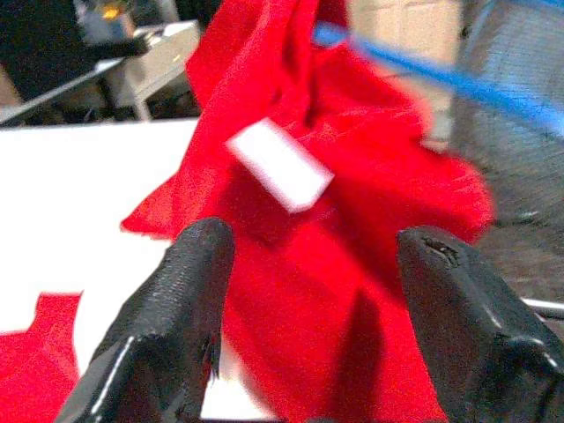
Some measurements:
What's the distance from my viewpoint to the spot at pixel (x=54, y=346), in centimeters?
22.5 centimeters
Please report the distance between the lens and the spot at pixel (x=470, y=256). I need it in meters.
0.075 meters
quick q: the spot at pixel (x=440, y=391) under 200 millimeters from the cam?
Yes
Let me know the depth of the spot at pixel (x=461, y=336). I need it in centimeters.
6.6 centimeters
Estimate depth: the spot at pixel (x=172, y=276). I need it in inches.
2.7 inches
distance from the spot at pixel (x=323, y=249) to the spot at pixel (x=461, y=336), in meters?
0.066 meters
